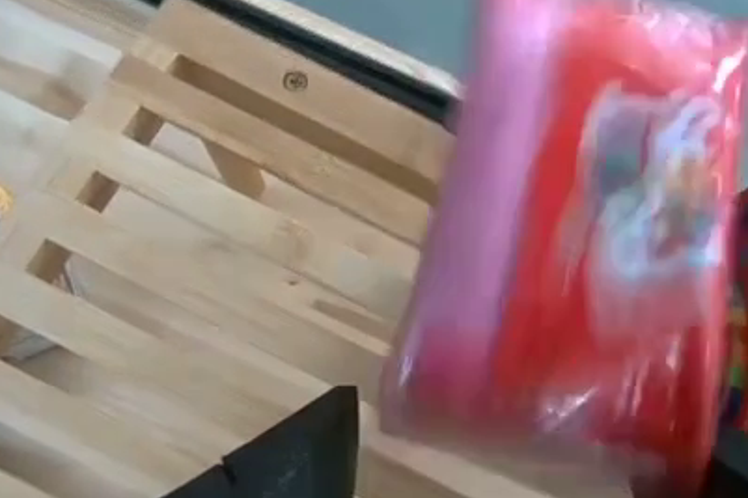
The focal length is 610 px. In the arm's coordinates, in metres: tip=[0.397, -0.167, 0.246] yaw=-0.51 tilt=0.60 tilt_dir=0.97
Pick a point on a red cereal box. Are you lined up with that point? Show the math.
Red cereal box: at (577, 249)
Where the gripper would land if lowered vertically: (496, 407)
Offset right in the picture ≈ 0.005 m
Offset up in the picture ≈ 0.018 m
Picture right, in the arm's axes = (cos(yaw), sin(yaw)) = (cos(-0.51), sin(-0.51)) = (0.873, -0.488)
Picture up, in the arm's axes = (-sin(yaw), cos(yaw)) = (0.488, 0.873)
Move = offset right × picture right + offset up × picture up = 0.005 × (0.873, -0.488) + 0.018 × (0.488, 0.873) = (0.013, 0.013) m
Target = tip + move = (0.397, -0.167) + (0.013, 0.013) = (0.410, -0.154) m
Distance to move = √(0.013² + 0.013²) = 0.018 m
Lined up (within 0.02 m)? 0.018 < 0.02, so yes
